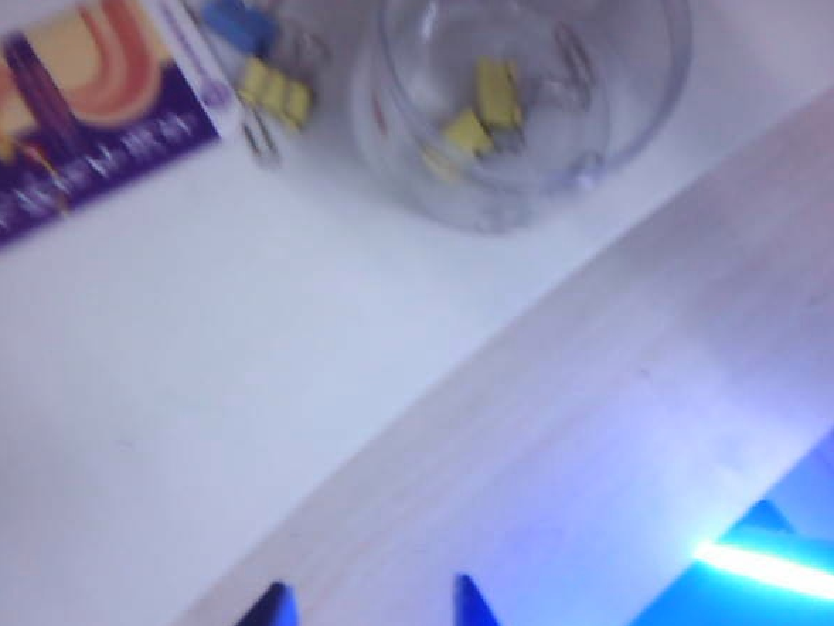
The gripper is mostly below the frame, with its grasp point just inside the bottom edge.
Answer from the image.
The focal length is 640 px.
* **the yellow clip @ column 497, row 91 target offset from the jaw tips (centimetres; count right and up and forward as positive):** 3.0, 4.2, 20.3
